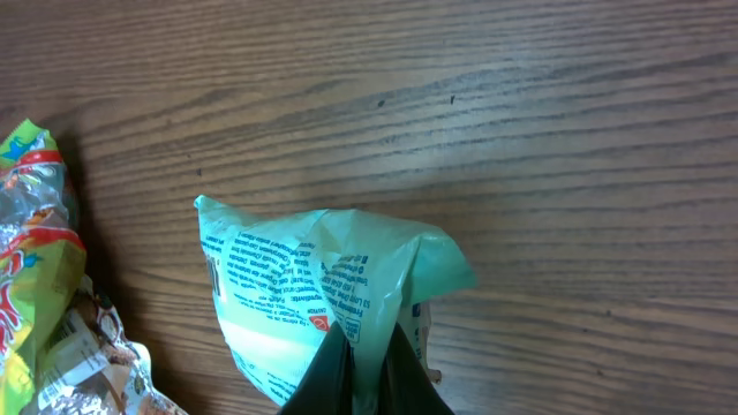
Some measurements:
The z-distance from the camera to pixel (736, 141) is 6.8 inches.
The actual distance between pixel (325, 301) and pixel (284, 142) is close to 6.2 inches.
Subtracting the depth of pixel (325, 301) from that of pixel (462, 81) gives 4.3 inches.
In terms of distance to the camera, between pixel (449, 259) and pixel (76, 289) the larger belongs to pixel (76, 289).
Measured from the camera, pixel (284, 142) is 9.0 inches away.
In camera coordinates, pixel (567, 390) has a depth of 7.9 inches.
Between pixel (567, 390) and pixel (736, 141), the distance is 5.8 inches.
